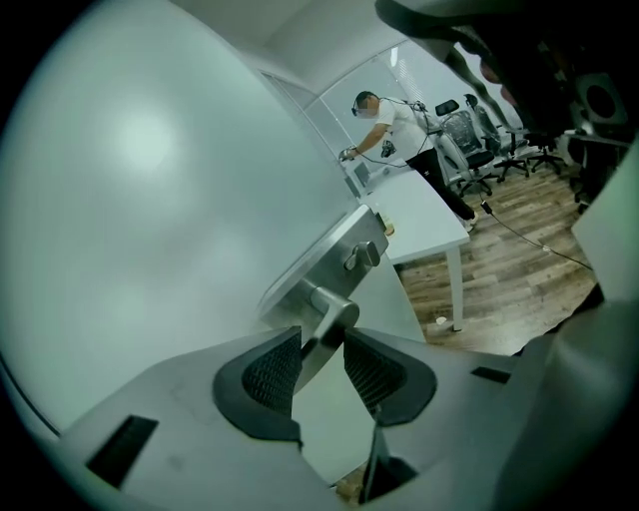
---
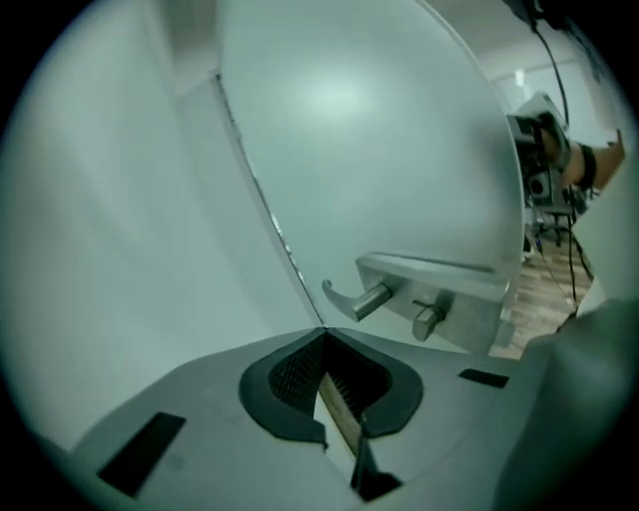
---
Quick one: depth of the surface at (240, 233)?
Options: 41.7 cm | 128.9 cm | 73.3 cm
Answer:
73.3 cm
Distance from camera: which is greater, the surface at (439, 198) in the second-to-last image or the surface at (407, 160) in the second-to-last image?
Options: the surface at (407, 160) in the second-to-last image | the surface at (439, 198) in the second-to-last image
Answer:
the surface at (407, 160) in the second-to-last image
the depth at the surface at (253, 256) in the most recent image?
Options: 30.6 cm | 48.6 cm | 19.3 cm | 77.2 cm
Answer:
77.2 cm
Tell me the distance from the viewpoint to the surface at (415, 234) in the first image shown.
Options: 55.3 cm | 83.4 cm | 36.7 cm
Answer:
55.3 cm
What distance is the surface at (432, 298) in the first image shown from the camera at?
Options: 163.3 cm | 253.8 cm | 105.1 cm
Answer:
105.1 cm
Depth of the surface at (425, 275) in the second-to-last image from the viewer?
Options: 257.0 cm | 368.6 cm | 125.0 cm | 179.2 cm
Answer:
125.0 cm
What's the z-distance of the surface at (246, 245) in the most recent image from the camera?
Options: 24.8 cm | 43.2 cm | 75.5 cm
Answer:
75.5 cm
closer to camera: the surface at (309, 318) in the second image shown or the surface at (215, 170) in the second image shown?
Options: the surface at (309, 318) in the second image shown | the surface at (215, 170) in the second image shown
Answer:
the surface at (215, 170) in the second image shown
